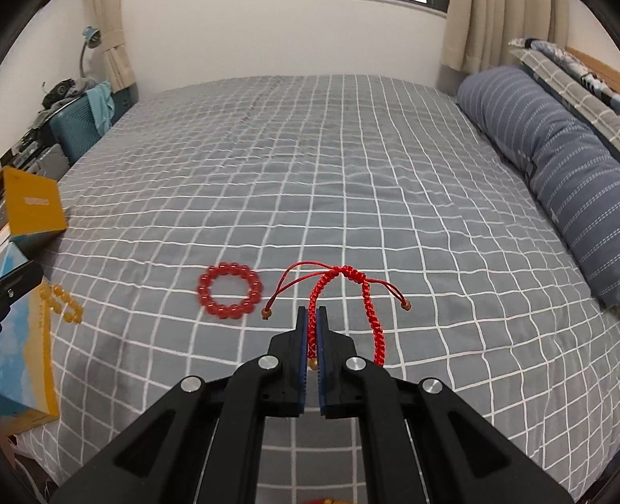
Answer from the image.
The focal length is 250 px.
| the spot at pixel (496, 294) → the spot at pixel (274, 138) length (m) | 0.52 |
| the spot at pixel (286, 461) → the spot at pixel (286, 197) length (m) | 0.33 |
| the spot at pixel (423, 326) → the spot at pixel (341, 371) length (m) | 0.18 |
| depth reading for the spot at pixel (286, 461) (m) | 0.14 |
